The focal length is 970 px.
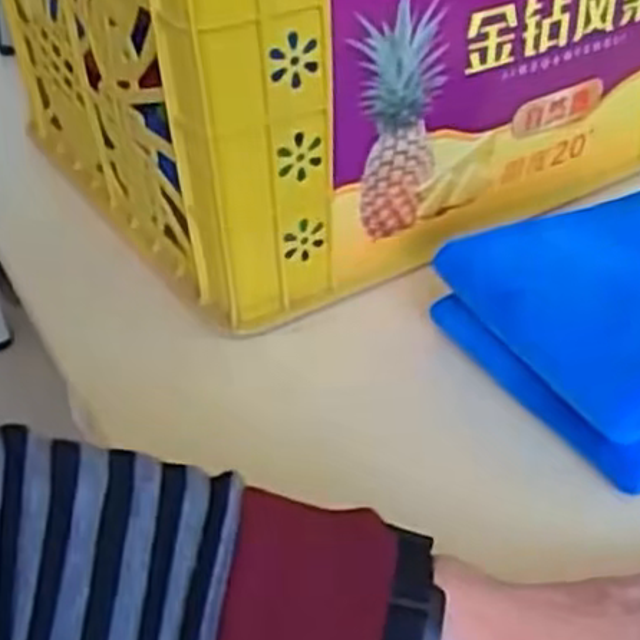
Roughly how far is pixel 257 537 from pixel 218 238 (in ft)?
0.747

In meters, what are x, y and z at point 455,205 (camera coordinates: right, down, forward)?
(0.095, -0.080, 0.678)

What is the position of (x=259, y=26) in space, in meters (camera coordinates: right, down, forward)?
(-0.032, -0.154, 0.514)

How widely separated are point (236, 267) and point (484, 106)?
202mm

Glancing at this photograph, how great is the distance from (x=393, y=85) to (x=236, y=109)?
0.104 metres

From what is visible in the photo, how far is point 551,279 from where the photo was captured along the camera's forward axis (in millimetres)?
538

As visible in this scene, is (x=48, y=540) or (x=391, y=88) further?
(x=391, y=88)

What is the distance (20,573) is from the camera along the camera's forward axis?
33.8 centimetres

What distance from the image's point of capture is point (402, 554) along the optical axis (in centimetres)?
37.0

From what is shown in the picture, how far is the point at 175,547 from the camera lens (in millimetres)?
351

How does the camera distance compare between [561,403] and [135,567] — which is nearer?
[135,567]

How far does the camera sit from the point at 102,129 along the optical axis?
71.1 centimetres

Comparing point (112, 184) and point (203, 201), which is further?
point (112, 184)

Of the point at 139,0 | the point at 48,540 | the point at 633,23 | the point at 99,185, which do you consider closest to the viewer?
the point at 48,540

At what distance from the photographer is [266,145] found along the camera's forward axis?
55.9cm

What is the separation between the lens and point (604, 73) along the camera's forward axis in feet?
2.276

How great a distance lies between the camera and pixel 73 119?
791 mm

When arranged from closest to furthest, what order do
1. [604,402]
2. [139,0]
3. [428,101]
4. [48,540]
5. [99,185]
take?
[48,540] → [604,402] → [139,0] → [428,101] → [99,185]

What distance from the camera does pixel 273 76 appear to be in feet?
1.766

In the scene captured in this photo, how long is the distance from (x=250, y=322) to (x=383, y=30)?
197mm

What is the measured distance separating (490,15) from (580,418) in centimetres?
25.9

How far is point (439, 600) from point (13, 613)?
0.153m

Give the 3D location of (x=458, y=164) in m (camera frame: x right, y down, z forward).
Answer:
(0.094, -0.105, 0.652)
